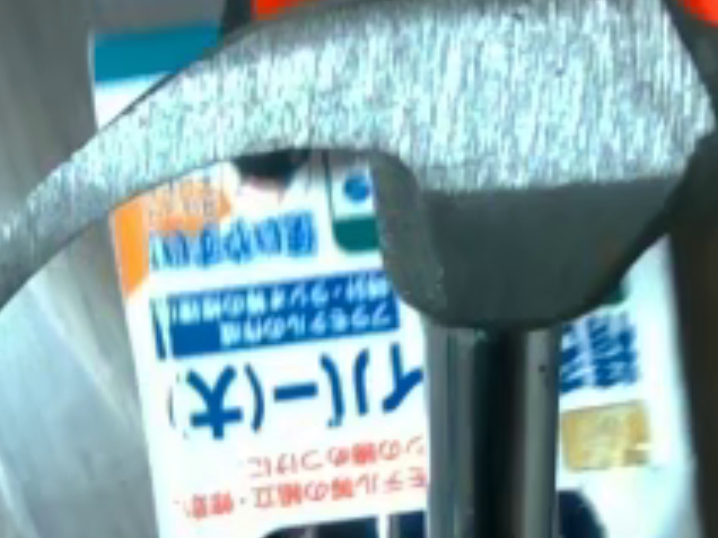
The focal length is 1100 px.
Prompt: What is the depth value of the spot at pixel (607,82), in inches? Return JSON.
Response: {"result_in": 2.7}

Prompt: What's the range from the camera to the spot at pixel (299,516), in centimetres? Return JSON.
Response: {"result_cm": 14.6}

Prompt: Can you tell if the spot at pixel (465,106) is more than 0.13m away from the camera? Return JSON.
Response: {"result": false}

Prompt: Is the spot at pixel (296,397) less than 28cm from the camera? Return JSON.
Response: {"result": true}

